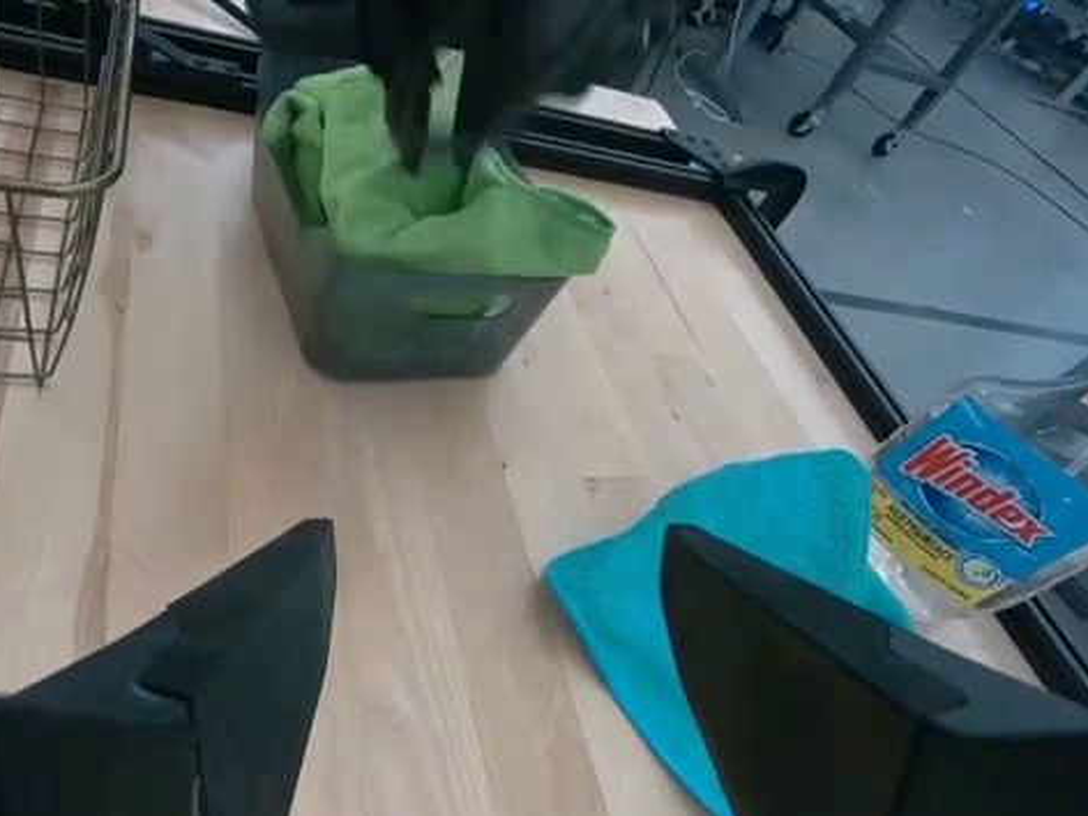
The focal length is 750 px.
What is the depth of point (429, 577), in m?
0.34
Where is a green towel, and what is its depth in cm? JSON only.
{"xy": [452, 220], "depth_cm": 31.6}
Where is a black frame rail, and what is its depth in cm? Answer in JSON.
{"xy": [194, 65], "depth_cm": 50.1}
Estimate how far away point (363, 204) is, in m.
0.31
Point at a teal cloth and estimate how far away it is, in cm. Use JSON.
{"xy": [784, 505], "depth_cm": 33.8}
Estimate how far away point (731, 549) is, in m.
0.10
